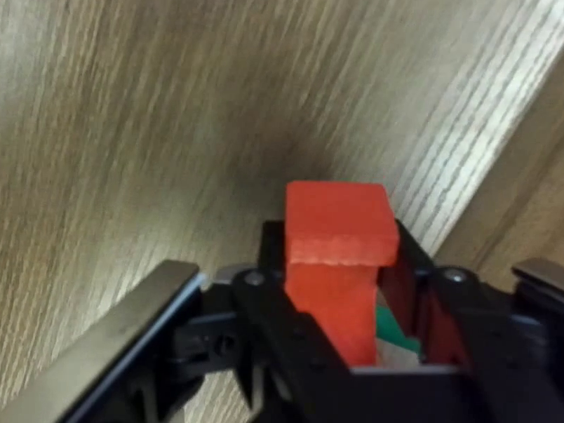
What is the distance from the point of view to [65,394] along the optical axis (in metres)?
0.084

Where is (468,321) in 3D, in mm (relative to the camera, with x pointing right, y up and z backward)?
(35, -21, -101)

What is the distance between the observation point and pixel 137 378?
9.8cm

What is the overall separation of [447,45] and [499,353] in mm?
110

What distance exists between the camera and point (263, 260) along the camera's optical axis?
140 millimetres

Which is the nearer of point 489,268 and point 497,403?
point 497,403

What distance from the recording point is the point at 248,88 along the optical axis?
0.530 ft

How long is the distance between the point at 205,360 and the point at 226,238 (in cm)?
7.4

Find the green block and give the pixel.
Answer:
[394,327]

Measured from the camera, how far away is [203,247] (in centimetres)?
18.9

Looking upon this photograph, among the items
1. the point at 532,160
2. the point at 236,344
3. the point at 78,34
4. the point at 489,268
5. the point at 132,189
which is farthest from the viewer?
the point at 489,268

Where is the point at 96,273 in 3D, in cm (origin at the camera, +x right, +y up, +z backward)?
(-6.8, -2.3, -18.6)

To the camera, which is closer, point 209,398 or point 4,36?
point 4,36

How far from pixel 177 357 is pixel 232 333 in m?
0.014

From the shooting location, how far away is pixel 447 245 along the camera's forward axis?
0.212m

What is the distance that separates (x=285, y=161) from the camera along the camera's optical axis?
0.178 metres

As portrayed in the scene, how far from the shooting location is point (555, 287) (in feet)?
0.398

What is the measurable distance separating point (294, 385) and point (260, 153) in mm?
103

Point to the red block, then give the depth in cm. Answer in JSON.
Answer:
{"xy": [337, 222], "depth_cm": 14.8}
